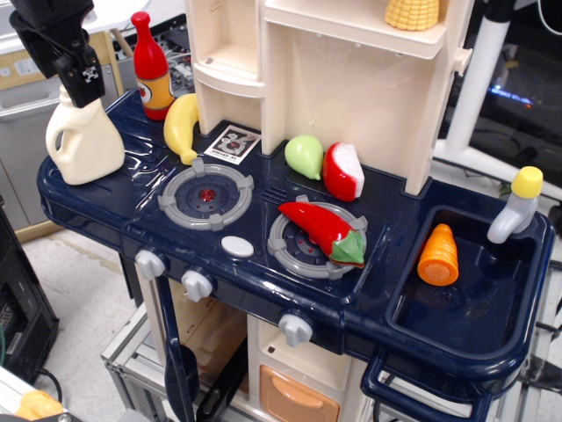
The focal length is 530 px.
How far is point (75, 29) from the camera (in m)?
0.390
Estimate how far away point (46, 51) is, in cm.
44.9
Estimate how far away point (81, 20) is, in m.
0.396
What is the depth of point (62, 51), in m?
0.404
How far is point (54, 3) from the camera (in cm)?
38.2
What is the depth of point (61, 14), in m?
0.392
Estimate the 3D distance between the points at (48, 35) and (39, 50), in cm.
6.6
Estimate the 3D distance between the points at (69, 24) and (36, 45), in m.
0.064
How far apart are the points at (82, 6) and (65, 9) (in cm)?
1.4
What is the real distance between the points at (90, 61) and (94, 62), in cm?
0.3
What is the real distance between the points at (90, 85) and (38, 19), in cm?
6.3
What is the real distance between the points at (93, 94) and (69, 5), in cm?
7.1
